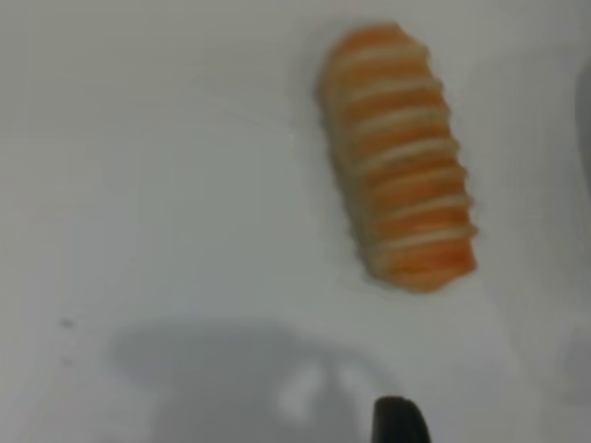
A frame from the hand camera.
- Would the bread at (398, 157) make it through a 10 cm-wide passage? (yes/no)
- Yes
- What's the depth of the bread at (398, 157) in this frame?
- It's 36.6 cm away.
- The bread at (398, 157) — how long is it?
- Approximately 14.8 cm.
